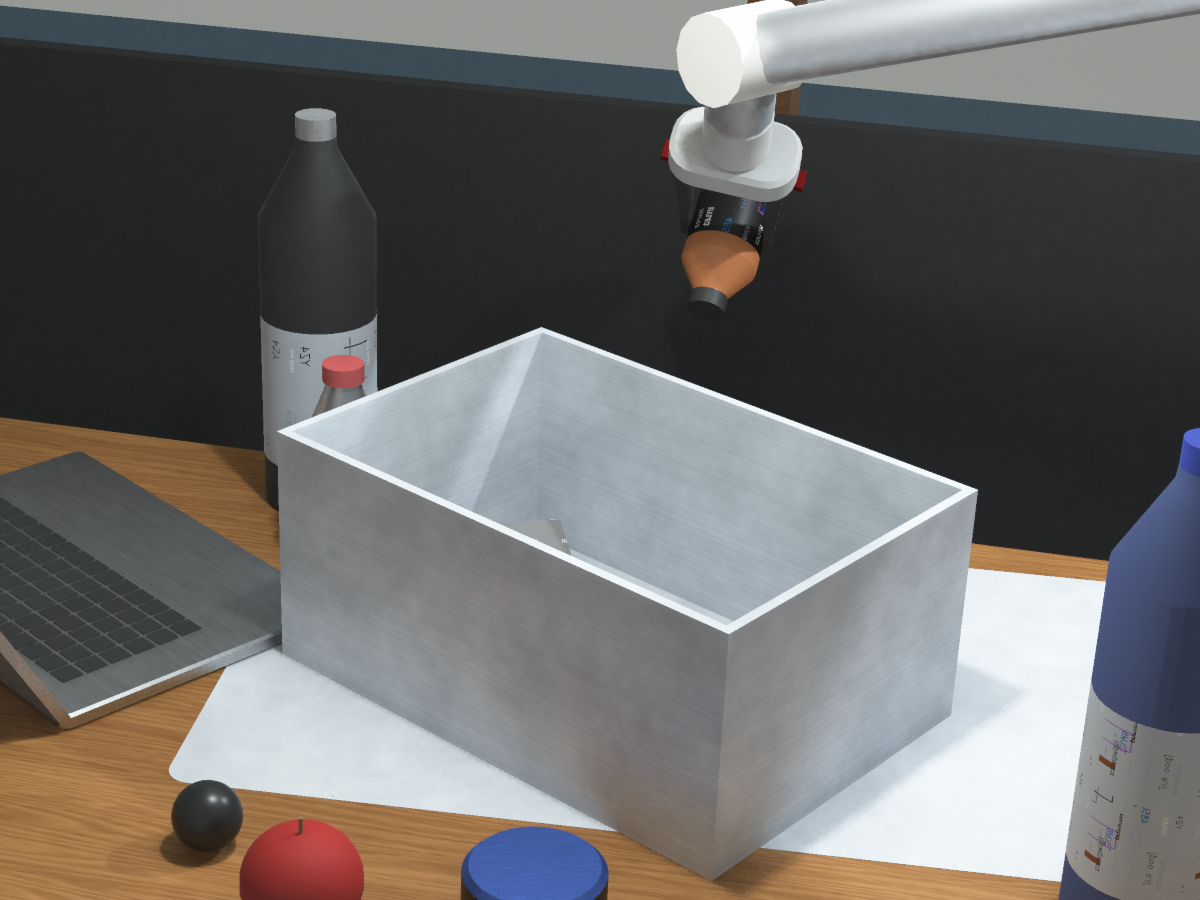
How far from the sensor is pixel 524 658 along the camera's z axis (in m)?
1.430

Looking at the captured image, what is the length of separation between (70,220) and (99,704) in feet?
2.340

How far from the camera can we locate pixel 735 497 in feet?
5.314

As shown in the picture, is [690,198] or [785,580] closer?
[785,580]

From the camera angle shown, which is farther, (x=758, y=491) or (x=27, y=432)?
(x=27, y=432)

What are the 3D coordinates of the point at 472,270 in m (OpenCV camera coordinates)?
(-0.112, -0.158, 2.033)

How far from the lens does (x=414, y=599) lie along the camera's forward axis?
148.5 cm

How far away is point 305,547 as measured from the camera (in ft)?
5.068

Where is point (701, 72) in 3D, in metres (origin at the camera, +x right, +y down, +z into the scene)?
(0.070, -0.262, 1.602)

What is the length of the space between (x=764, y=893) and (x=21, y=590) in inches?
23.55

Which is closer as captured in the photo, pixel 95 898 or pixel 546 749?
pixel 95 898

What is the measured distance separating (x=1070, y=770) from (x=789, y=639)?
26.0cm

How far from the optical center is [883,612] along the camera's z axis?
4.723ft

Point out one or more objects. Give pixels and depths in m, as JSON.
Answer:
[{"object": "ball", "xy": [207, 815], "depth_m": 1.363}]

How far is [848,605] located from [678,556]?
28.9 centimetres

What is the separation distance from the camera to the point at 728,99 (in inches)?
62.54

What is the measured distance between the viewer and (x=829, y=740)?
143.8cm

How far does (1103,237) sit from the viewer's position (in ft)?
6.234
